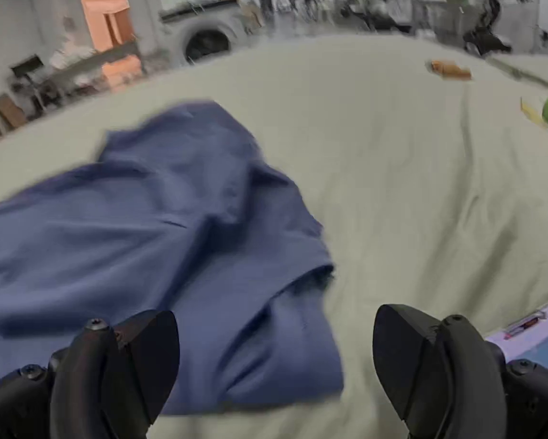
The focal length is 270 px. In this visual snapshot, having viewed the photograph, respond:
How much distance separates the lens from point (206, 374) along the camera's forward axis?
0.12 metres

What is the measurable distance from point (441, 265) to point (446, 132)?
0.19 metres

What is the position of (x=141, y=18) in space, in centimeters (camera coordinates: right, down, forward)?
(-320.0, -461.4, 472.2)

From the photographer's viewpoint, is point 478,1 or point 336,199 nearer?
point 336,199

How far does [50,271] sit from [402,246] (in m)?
0.29

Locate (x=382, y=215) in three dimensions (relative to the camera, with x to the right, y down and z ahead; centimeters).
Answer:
(8.1, -0.2, 19.2)

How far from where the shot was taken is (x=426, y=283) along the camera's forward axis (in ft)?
0.48

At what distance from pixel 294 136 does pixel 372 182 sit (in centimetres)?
11.7

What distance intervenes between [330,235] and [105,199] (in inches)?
9.01

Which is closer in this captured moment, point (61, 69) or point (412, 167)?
point (412, 167)

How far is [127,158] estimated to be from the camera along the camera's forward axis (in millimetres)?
272

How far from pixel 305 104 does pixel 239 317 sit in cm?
31.7

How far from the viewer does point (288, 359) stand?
0.403 ft

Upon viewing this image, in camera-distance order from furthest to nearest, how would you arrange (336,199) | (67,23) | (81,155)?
1. (67,23)
2. (81,155)
3. (336,199)

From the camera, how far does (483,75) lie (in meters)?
0.41

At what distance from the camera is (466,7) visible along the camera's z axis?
2786 mm

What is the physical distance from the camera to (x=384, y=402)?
94mm

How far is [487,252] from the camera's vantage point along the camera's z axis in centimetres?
14.8

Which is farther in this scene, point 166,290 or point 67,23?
point 67,23

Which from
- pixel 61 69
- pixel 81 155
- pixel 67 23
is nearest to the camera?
pixel 81 155

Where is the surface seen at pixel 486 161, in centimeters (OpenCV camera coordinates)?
(21.1, -5.2, 21.2)

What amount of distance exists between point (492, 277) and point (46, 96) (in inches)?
252.95

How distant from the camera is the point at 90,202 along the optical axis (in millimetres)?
253
